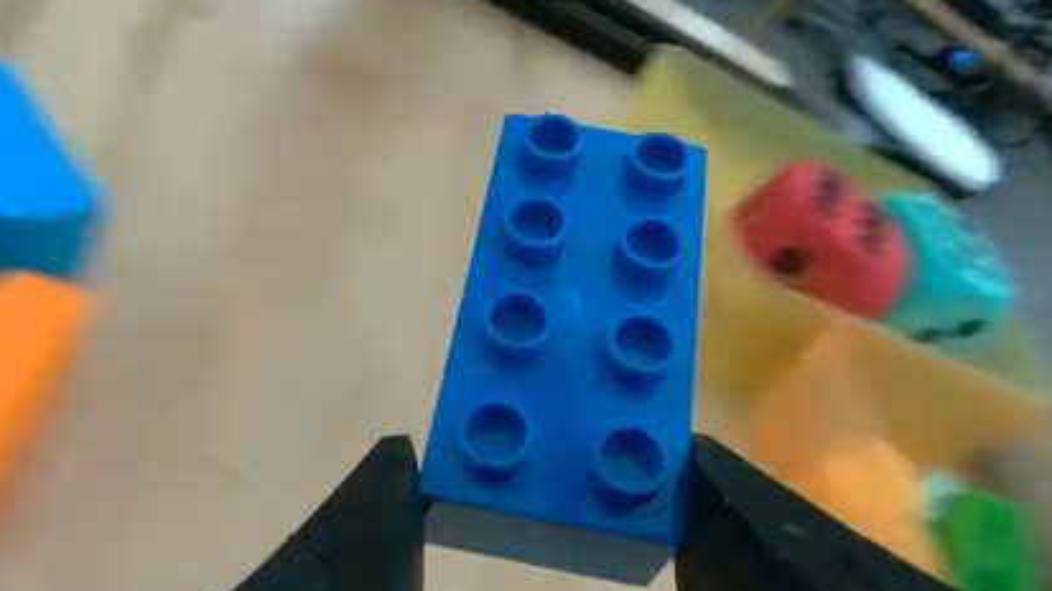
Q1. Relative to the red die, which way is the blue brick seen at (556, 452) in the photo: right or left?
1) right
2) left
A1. 2) left

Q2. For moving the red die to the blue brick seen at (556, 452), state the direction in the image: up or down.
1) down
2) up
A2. 1) down

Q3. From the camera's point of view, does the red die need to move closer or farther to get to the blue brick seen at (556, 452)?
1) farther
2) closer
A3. 2) closer

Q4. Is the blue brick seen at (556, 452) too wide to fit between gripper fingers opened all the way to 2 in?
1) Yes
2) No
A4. 2) No

